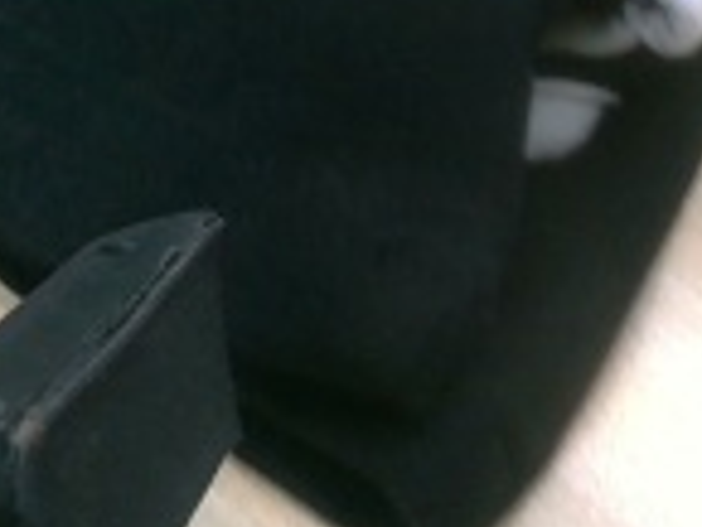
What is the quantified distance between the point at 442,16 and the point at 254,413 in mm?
50

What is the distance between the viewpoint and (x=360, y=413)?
0.383ft

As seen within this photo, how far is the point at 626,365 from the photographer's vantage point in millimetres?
127

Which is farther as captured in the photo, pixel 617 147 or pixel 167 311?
pixel 617 147

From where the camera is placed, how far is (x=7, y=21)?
146 mm

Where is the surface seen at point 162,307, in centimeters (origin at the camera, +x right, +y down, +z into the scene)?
(-1.3, 0.3, 8.1)

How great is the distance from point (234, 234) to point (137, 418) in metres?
0.04

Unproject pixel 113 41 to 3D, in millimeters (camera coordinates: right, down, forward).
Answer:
(-29, -28, 138)

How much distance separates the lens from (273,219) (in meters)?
0.12

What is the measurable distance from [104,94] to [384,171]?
0.04 metres

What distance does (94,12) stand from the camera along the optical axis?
14.1cm

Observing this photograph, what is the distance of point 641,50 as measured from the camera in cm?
13.6

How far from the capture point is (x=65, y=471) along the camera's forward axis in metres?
0.07

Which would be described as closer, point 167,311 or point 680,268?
point 167,311

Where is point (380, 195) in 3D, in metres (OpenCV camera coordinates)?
(0.004, -0.008, 0.118)

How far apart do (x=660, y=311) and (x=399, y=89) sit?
1.73 inches

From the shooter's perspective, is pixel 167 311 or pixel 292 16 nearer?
pixel 167 311

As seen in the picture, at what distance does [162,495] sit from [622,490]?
59 mm

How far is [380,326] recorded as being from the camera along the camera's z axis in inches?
4.44

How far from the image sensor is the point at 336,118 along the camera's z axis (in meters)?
0.12
